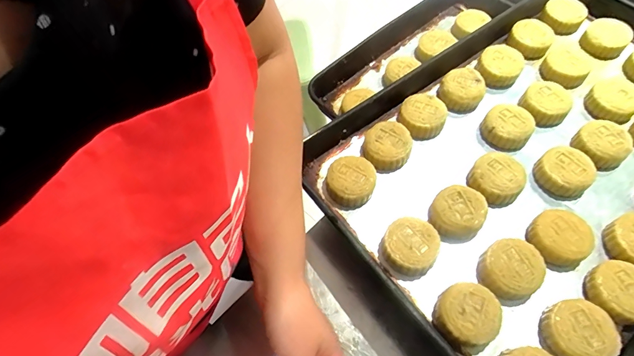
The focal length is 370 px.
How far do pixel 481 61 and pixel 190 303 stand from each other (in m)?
0.535

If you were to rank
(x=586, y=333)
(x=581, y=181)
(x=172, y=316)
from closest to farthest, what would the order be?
(x=172, y=316), (x=586, y=333), (x=581, y=181)

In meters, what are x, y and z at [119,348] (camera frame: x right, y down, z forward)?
(-0.098, 0.085, 0.185)

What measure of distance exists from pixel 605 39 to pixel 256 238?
0.635 metres

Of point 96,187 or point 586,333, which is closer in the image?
point 96,187

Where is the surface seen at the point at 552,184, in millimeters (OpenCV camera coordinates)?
(293, 8, 461)

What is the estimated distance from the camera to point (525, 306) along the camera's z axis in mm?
504

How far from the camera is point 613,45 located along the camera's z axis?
0.591 meters

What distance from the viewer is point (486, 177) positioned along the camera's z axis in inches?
17.90

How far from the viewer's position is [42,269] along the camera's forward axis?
13.9 centimetres

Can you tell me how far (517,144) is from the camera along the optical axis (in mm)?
498

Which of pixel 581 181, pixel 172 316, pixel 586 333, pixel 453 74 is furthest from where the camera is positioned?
pixel 453 74

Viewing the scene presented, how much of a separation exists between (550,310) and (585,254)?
8.1cm

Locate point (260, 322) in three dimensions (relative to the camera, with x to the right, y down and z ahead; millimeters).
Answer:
(-86, 218, 560)

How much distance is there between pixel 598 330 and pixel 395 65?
1.454 feet

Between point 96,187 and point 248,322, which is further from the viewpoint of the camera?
point 248,322

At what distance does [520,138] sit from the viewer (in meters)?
0.490

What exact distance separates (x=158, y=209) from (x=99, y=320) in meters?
0.058

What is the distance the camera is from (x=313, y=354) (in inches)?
12.44

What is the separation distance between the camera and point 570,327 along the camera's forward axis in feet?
1.197

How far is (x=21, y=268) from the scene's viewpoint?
0.433 feet

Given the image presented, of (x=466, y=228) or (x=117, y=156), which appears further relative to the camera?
(x=466, y=228)

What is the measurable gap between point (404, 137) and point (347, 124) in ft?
0.301
